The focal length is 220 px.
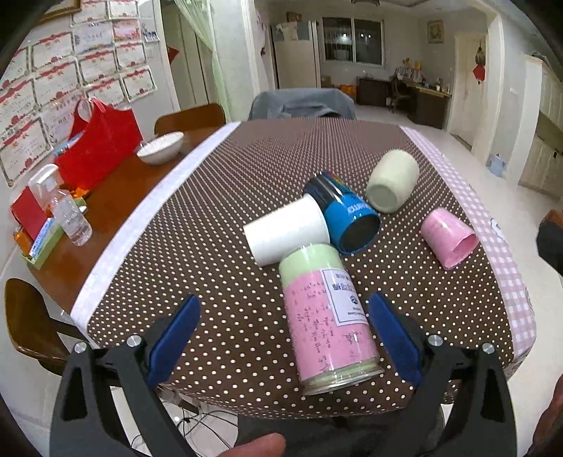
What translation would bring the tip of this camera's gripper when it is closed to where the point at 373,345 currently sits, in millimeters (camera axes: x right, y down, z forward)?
(70, 50, 11)

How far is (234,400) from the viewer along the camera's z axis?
161 mm

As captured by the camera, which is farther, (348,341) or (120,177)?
(120,177)

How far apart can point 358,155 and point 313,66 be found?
3.50 meters

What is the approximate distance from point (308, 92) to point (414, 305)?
101.0 cm

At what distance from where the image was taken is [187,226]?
1.130 feet

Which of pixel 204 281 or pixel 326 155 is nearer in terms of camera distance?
pixel 204 281

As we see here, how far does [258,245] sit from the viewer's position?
0.24 m

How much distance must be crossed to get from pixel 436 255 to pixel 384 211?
0.11 meters

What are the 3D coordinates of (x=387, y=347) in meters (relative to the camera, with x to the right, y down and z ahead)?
(0.049, 0.053, 0.083)

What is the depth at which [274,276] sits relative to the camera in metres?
0.26

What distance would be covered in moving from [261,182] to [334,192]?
191mm

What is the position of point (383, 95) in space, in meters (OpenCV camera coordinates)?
(2.114, -2.966, 3.529)

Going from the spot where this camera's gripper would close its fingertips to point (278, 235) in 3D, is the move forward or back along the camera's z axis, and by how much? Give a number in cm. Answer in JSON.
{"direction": "forward", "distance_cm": 10.9}

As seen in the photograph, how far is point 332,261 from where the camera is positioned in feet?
0.63

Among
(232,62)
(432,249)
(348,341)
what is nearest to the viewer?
(348,341)

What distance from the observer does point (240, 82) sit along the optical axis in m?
1.88

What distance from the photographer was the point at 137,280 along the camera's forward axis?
0.887 ft

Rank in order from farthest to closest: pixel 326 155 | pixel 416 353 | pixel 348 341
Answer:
pixel 326 155 → pixel 348 341 → pixel 416 353

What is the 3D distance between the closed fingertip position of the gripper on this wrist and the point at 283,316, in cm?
10.7

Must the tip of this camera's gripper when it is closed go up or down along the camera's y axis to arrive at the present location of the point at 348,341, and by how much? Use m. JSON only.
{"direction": "down", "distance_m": 0.041}

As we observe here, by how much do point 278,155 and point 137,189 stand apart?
1.276ft

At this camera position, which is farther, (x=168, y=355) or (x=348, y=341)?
(x=348, y=341)

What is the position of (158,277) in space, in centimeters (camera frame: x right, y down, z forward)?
(-18.0, 6.1, 27.1)

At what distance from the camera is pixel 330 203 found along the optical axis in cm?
26.3

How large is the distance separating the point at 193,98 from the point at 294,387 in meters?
2.58

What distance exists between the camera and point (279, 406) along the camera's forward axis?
0.511 feet
